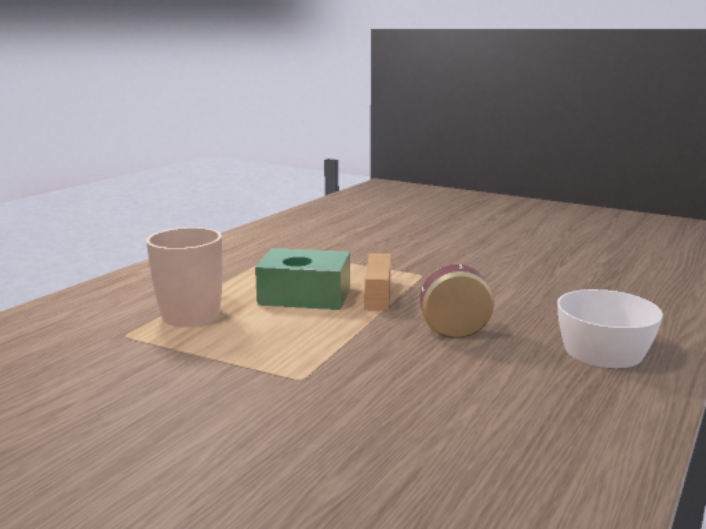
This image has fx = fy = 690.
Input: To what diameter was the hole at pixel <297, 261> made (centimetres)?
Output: 4
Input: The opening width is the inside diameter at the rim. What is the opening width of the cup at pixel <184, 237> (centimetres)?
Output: 8
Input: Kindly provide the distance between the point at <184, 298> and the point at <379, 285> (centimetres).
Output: 25
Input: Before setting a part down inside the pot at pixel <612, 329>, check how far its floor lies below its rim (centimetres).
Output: 5
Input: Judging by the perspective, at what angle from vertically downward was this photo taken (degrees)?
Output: 71
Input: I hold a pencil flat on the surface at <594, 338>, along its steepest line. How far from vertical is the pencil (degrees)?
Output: 12
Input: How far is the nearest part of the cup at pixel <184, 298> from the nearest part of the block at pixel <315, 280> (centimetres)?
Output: 4
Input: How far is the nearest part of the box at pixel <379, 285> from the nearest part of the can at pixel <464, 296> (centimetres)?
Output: 6
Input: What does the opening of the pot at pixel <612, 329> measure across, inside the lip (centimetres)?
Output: 11
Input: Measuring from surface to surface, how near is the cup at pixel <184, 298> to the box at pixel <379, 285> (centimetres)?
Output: 18
